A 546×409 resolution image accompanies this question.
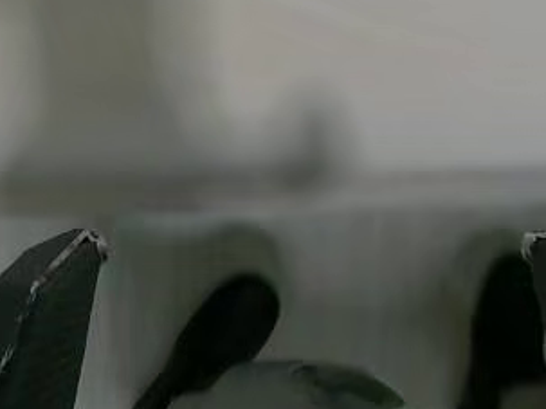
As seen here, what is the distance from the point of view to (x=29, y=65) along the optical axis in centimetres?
22.4

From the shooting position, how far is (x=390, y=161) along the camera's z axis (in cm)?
23.4

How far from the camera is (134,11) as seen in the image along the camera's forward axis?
21.6cm

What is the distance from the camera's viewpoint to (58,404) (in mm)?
94

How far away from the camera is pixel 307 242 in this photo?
726mm

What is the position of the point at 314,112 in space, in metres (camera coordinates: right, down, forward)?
(0.013, -0.029, 0.228)

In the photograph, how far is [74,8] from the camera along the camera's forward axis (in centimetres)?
21.3

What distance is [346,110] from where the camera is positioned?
229mm

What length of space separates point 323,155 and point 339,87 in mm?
22

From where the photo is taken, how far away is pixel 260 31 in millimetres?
220

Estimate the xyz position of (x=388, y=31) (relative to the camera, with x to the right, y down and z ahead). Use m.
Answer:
(0.036, -0.054, 0.224)

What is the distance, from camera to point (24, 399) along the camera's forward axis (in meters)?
0.081

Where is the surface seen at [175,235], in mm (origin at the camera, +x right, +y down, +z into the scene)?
(-95, 29, 721)

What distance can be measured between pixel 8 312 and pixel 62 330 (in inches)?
0.53
